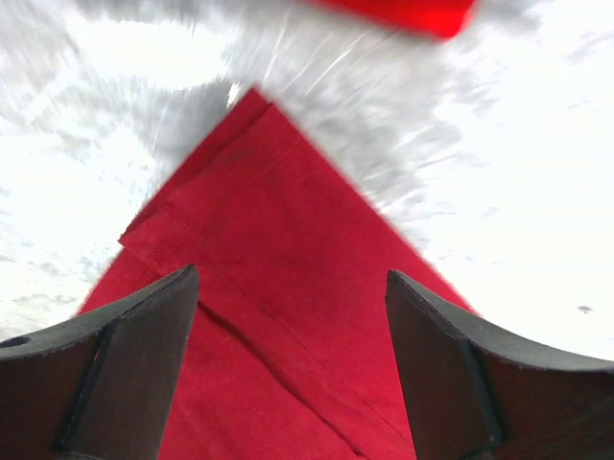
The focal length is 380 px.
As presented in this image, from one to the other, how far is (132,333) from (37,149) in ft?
0.439

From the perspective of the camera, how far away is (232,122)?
0.638ft

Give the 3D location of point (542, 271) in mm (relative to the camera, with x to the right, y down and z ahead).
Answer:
(184, 30, 288)

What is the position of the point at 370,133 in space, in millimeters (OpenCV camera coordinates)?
(38, -57, 217)

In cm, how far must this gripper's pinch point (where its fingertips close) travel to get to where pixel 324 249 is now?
8.5

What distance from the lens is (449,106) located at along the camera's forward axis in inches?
8.83

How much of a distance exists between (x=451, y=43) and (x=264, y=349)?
0.216 meters

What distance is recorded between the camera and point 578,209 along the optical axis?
0.278 meters

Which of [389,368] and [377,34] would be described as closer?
[377,34]

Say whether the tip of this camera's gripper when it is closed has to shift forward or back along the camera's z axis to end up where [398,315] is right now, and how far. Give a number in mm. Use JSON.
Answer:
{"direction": "back", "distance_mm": 19}

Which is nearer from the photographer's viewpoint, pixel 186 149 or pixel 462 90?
pixel 186 149

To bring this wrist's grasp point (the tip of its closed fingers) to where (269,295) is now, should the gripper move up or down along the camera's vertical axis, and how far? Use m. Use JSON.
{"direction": "down", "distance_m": 0.021}

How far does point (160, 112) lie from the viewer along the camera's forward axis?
185 millimetres

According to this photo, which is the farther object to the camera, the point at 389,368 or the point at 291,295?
the point at 389,368

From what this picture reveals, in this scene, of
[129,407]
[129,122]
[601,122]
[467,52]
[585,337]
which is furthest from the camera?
[585,337]

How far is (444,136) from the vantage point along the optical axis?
23.0cm

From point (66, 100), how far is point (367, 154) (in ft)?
0.512

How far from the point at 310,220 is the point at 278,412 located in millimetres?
140

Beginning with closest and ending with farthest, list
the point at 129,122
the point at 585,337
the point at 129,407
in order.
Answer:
the point at 129,407, the point at 129,122, the point at 585,337

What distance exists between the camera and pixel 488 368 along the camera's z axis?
0.216 feet

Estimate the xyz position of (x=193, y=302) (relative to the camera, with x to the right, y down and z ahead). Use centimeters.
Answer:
(-4.3, 2.7, 14.4)

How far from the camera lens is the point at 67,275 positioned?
19.8cm

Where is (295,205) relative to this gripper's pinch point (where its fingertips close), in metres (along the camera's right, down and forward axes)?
(0.000, -0.033, 0.068)

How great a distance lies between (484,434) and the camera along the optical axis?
2.67 inches

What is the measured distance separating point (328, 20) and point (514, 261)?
0.696ft

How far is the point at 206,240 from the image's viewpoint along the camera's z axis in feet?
0.691

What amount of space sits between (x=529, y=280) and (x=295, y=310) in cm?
18.5
